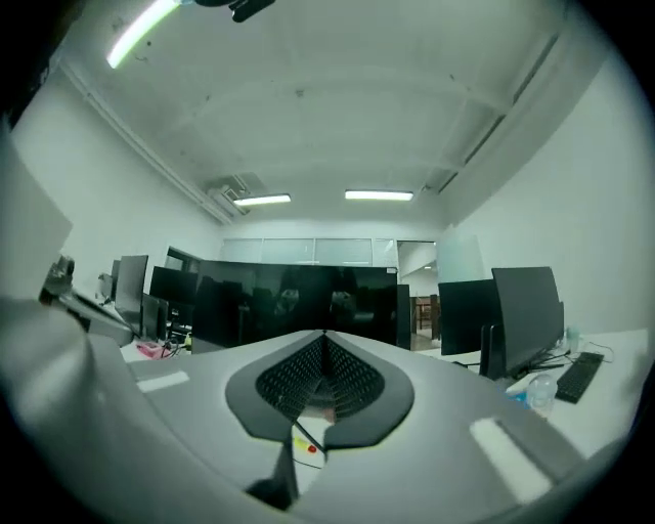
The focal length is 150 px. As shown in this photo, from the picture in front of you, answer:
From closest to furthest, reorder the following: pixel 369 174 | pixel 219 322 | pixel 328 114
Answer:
pixel 219 322, pixel 328 114, pixel 369 174

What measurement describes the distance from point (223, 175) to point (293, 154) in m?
1.642

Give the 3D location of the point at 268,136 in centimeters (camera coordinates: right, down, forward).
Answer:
(-100.3, -198.7, 207.0)

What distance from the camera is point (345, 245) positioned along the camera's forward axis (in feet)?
10.096

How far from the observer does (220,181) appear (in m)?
2.915

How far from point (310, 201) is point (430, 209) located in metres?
2.798

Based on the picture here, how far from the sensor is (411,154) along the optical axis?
7.506 feet

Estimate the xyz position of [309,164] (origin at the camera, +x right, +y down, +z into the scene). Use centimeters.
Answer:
(-38.5, -181.2, 274.3)

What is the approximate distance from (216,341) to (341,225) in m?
3.026

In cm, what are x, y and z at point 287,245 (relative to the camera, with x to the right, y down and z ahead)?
(-89.7, -24.2, 319.9)

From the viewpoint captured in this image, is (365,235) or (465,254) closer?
(465,254)

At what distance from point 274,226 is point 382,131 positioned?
110.34 inches

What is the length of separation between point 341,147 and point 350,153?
0.185 m

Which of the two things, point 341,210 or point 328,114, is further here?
point 341,210

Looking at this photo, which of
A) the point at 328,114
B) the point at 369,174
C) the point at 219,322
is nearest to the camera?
the point at 219,322

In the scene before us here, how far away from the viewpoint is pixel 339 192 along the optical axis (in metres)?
3.369

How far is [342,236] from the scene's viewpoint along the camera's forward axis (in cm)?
312.6

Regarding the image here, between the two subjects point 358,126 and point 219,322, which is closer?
point 219,322

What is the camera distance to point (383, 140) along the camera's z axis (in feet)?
7.046

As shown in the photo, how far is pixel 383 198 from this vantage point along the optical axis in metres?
2.509

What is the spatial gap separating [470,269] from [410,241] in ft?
4.220

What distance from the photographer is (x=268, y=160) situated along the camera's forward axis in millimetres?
2531

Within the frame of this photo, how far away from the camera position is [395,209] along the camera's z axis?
3185mm
